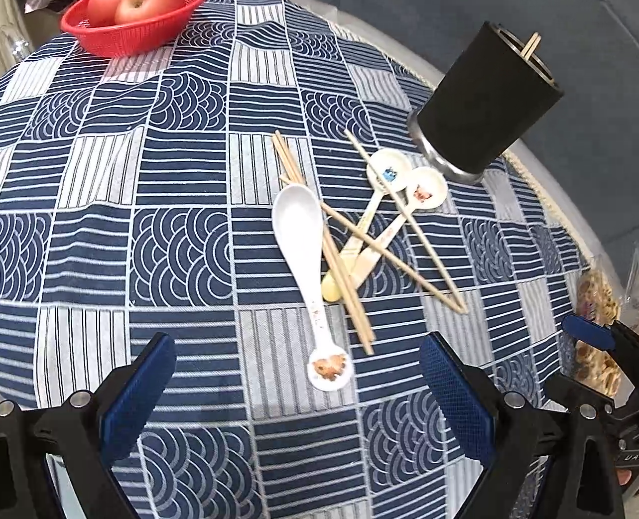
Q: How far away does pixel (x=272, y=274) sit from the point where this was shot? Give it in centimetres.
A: Estimated at 20.8 cm.
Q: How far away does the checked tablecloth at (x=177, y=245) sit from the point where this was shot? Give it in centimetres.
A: Estimated at 19.3 cm.
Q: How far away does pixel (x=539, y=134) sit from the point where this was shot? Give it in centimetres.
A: Estimated at 38.2 cm.
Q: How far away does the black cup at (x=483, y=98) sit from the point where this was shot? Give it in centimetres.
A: Estimated at 22.9 cm.
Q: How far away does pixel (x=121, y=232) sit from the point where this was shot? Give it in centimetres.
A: Estimated at 18.1 cm.
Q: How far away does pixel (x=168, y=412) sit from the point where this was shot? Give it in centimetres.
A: Estimated at 15.4 cm.
